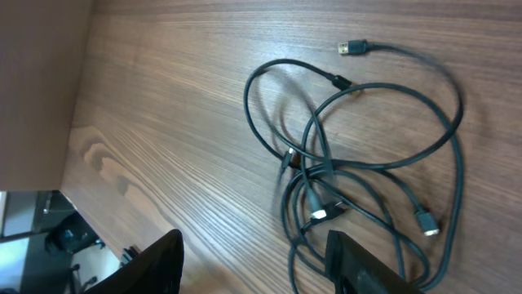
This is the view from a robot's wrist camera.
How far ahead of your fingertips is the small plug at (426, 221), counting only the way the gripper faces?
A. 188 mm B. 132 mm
B.

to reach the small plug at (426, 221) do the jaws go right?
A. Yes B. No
A.

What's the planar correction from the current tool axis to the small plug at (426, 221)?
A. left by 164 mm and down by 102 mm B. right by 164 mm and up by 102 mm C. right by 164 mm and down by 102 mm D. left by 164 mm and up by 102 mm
C.

